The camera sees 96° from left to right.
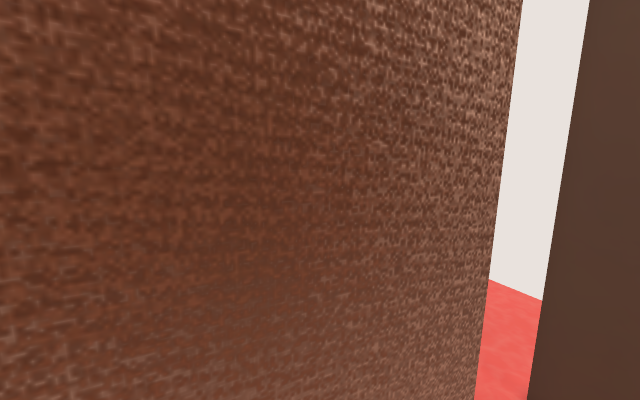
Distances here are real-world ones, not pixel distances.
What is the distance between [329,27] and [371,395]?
0.517 m

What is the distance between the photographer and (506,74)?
1.573 ft

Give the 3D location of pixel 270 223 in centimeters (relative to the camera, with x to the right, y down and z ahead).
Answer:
(-5.6, 2.7, 33.0)

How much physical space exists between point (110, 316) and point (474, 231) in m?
0.523

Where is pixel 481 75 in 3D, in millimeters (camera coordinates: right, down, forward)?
(251, -193, 452)

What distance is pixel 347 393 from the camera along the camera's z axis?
0.427m

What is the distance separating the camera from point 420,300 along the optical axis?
469 millimetres

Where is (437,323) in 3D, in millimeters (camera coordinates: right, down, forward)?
(201, 212, 499)

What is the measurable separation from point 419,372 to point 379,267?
0.230 metres

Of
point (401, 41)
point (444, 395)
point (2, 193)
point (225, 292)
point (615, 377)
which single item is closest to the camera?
point (2, 193)

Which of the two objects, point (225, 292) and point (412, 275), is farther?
point (412, 275)

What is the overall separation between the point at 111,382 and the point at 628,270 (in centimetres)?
85.3

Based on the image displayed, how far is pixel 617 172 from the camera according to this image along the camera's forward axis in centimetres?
57.3

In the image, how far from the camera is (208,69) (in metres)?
0.277

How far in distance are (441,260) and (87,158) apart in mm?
478

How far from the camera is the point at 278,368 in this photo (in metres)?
0.365

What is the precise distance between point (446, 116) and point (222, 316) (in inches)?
15.88

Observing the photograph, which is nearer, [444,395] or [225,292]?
[225,292]

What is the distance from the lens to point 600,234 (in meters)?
0.601

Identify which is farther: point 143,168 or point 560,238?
point 560,238

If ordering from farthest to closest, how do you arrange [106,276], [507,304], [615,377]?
[507,304]
[615,377]
[106,276]

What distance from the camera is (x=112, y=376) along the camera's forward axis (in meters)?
0.280

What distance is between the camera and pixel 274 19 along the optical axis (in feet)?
0.975
